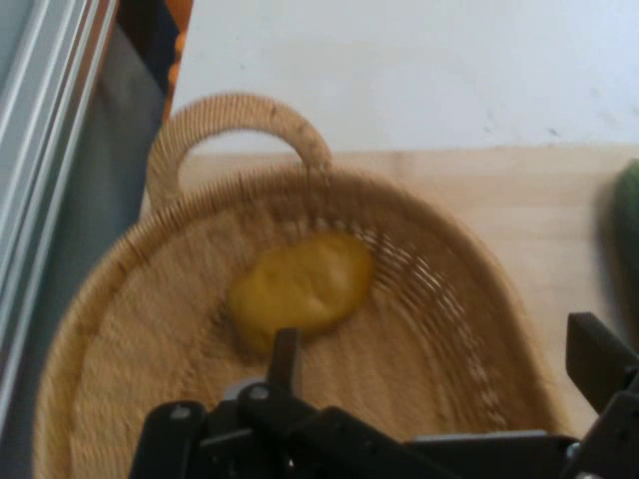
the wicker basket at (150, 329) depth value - 38.5cm
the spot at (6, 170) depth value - 56.9cm
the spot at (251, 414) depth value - 12.3cm
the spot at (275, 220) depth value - 39.5cm
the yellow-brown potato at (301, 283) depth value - 35.1cm
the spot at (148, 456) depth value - 10.9cm
